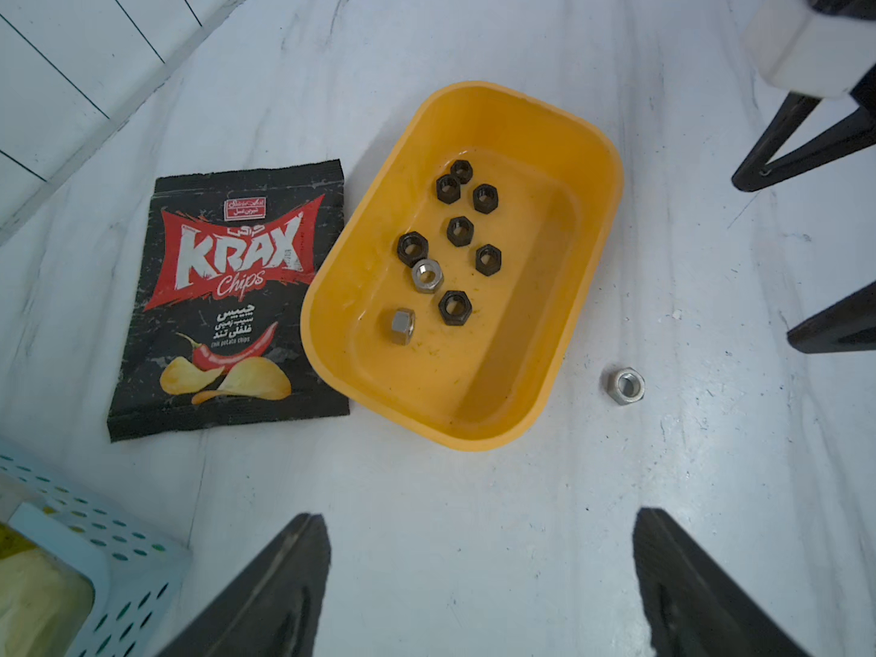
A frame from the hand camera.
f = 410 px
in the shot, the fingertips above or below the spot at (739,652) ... above
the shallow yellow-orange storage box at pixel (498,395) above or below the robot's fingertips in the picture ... above
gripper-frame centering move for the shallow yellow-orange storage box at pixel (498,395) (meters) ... 0.025 to the right; 0.109 down
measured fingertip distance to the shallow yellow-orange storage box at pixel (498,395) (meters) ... 0.206
